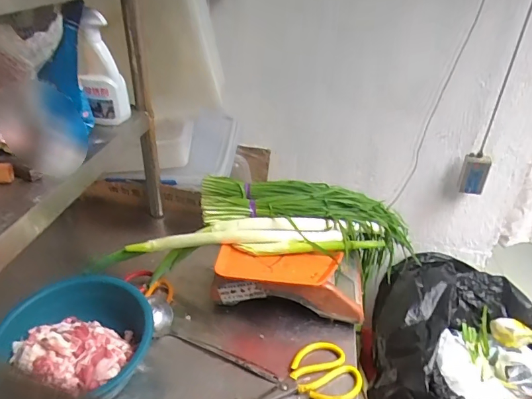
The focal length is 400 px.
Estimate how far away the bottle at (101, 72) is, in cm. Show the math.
Edge pixels: (83, 7), (120, 124)
Physical span ~ 22.6 cm
Span in the image = sqrt((120 - 83)**2 + (124 - 7)**2) = 123 px
Depth = focal length * physical span / span in the image = 400 * 22.6 / 123 = 73.5 cm
